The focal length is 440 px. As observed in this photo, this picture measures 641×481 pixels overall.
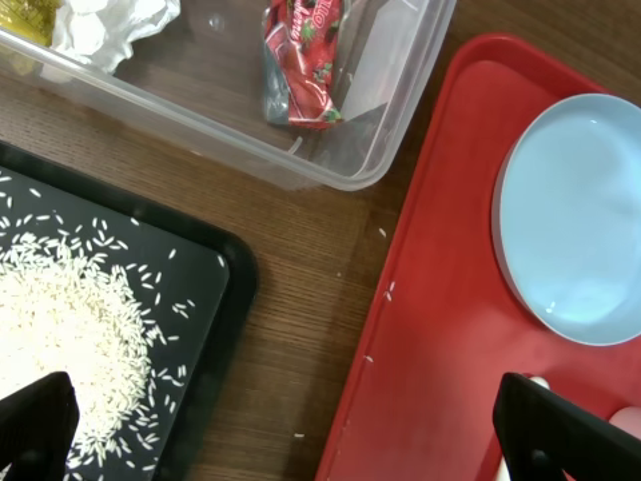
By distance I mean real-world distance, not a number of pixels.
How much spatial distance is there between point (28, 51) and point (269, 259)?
0.535 ft

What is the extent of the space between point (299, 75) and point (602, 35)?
283 millimetres

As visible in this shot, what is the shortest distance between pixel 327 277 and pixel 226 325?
0.235 ft

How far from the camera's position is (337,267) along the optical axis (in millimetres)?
285

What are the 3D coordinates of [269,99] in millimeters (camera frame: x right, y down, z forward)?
(-31, -85, 260)

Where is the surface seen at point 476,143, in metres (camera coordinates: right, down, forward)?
(0.112, -0.070, 0.321)

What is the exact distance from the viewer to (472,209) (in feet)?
1.046

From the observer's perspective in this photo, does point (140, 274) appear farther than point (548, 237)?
No

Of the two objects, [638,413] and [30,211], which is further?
[638,413]

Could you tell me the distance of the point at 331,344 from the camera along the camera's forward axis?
28.4 centimetres

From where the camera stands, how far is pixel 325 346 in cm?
28.2

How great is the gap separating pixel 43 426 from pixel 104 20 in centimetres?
20.0

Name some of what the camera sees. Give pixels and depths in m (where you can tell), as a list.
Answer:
- yellow wrapper (8, 15)
- tissue (108, 20): 0.208 m
- red wrapper (302, 60): 0.248 m

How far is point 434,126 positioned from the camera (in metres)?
0.300

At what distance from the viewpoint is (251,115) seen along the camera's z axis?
10.49 inches

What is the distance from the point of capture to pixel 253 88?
26.6cm

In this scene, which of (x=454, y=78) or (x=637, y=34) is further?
(x=637, y=34)

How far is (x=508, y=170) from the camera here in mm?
315
